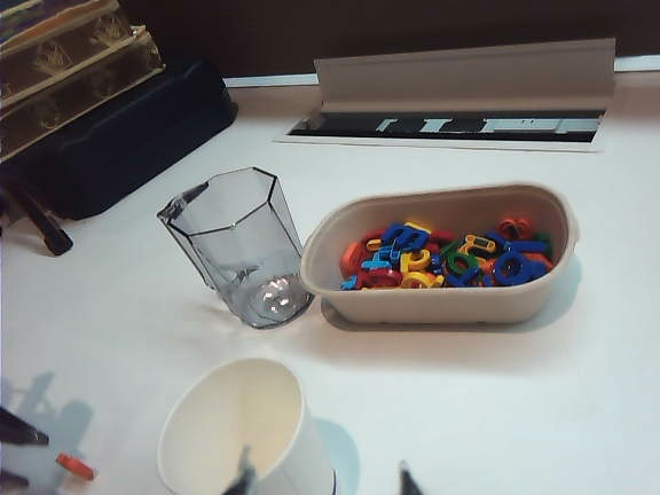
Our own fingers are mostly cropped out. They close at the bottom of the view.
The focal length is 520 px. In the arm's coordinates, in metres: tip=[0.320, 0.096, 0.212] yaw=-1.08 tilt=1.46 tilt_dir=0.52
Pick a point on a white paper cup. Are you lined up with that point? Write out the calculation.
White paper cup: at (287, 487)
Spot straight below the gripper: below the image
Offset right in the image ≈ -0.063 m
Offset up in the image ≈ 0.070 m
Image right, in the arm's axes = (cos(yaw), sin(yaw)) = (cos(-1.08), sin(-1.08)) = (0.471, -0.882)
Image up, in the arm's axes = (-sin(yaw), cos(yaw)) = (0.882, 0.471)
Move = offset right × image right + offset up × image up = -0.063 × (0.471, -0.882) + 0.070 × (0.882, 0.471) = (0.032, 0.089) m
Target = tip + move = (0.320, 0.096) + (0.032, 0.089) = (0.352, 0.185) m
Length of the move = √(0.032² + 0.089²) = 0.095 m
Lined up (within 0.02 m)? 0.095 ≥ 0.02, so no
